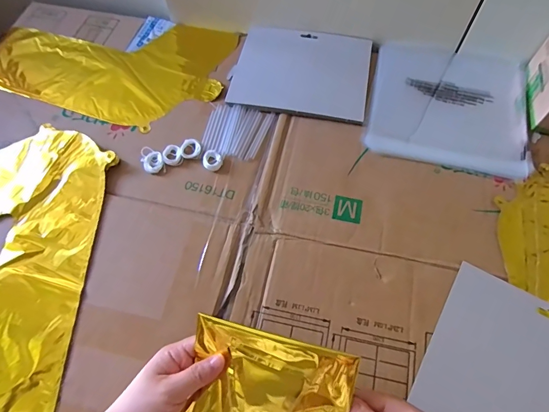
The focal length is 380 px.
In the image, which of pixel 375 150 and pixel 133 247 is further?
pixel 375 150

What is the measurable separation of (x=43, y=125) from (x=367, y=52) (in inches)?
19.01

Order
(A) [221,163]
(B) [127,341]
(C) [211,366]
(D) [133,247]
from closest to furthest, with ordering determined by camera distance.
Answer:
1. (C) [211,366]
2. (B) [127,341]
3. (D) [133,247]
4. (A) [221,163]

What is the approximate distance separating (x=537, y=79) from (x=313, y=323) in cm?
46.1

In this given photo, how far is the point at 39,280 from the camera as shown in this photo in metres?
0.423

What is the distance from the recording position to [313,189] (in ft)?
1.566

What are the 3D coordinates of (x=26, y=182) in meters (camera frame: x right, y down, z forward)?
(-0.311, -0.029, 0.479)

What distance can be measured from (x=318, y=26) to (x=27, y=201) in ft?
1.628

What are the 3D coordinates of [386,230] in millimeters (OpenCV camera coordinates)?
(131, 28, 448)

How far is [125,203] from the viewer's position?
0.470m

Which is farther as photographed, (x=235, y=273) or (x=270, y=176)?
(x=270, y=176)

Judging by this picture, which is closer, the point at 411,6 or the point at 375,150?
the point at 375,150

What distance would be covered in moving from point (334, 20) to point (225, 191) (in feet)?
1.175

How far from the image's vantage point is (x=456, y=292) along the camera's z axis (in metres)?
0.421

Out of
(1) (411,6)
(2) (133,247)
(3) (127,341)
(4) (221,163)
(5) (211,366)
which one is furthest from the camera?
(1) (411,6)

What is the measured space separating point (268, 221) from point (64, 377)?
26.6 centimetres

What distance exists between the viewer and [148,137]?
51.8cm

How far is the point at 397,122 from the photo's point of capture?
0.527 metres

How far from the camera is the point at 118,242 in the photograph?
448mm

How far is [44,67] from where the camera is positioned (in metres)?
0.596

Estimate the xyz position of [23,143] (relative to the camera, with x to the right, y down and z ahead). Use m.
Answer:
(-0.328, -0.081, 0.498)

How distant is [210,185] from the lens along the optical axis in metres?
0.483

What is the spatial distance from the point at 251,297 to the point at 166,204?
6.18 inches
